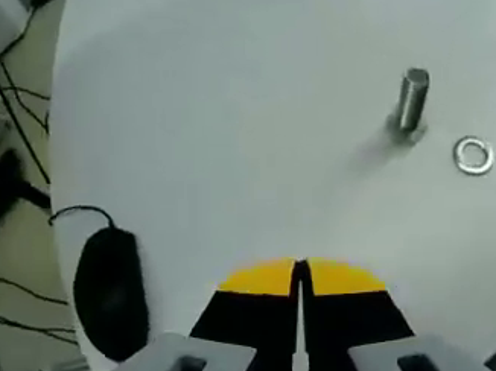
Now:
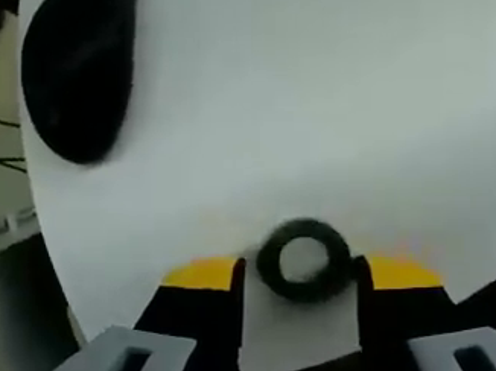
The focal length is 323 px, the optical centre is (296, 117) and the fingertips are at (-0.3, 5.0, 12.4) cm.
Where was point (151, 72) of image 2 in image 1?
[159, 311]
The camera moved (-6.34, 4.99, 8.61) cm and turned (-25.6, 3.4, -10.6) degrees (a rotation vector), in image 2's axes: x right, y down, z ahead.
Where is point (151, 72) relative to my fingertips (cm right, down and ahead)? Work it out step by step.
Match in image 1: (159, 311)
Lens distortion: too large to triangulate
Estimated depth ≈ 13.8 cm
Right of the camera ≈ -6.7 cm
Down from the camera ≈ -2.1 cm
Offset = (right, down, depth) - fingertips = (-6.7, -2.1, 13.8) - (-0.3, 5.0, 12.4) = (-6.4, -7.1, 1.4) cm
Between the fingers? no
